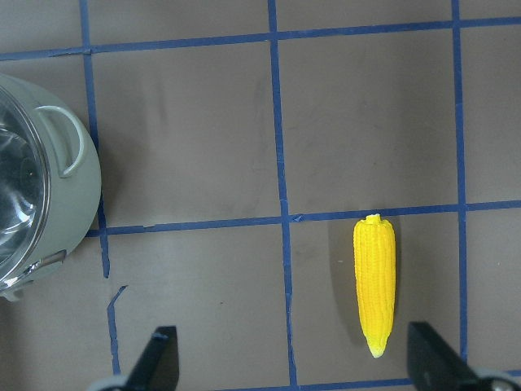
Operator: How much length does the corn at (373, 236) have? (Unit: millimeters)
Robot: Somewhere around 187 mm.
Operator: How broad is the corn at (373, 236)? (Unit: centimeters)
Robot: Maybe 4.7 cm.
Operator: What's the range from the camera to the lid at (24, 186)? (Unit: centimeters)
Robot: Its depth is about 46.4 cm.
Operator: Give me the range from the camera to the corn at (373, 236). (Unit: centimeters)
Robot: Approximately 46.2 cm.
